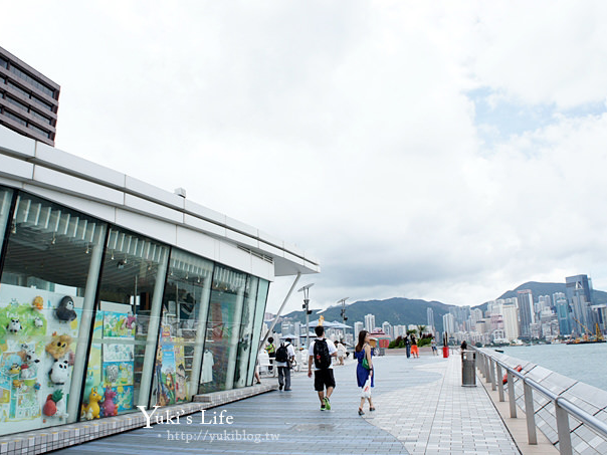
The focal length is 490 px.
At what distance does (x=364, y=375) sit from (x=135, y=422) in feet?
13.9

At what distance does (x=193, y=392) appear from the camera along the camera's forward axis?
10.6 m

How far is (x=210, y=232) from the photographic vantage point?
10955 mm

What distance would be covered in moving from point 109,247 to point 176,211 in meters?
1.80

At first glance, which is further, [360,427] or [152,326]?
[152,326]

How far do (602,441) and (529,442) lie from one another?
4.29 ft

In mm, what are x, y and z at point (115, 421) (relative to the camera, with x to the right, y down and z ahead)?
(-3111, 3200, 7929)

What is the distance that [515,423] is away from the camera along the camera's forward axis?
769 cm

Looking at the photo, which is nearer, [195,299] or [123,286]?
[123,286]

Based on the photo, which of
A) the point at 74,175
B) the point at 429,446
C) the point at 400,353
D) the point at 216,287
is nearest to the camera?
the point at 429,446

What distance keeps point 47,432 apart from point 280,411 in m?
4.63

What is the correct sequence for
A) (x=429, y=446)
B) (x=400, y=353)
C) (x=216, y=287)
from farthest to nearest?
(x=400, y=353) → (x=216, y=287) → (x=429, y=446)

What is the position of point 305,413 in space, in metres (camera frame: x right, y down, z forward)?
(0.02, 3.67, 9.61)

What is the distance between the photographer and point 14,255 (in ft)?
22.2

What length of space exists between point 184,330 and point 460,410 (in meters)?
5.77

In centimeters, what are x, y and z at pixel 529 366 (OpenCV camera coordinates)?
(508, 313, 1113)

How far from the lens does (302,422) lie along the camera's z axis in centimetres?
854

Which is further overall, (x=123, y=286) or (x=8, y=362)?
(x=123, y=286)

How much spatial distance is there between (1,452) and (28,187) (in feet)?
11.4

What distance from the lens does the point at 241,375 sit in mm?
12993

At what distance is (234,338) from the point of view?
1247cm

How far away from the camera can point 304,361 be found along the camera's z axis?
2570 centimetres

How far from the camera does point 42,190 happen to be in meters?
7.01
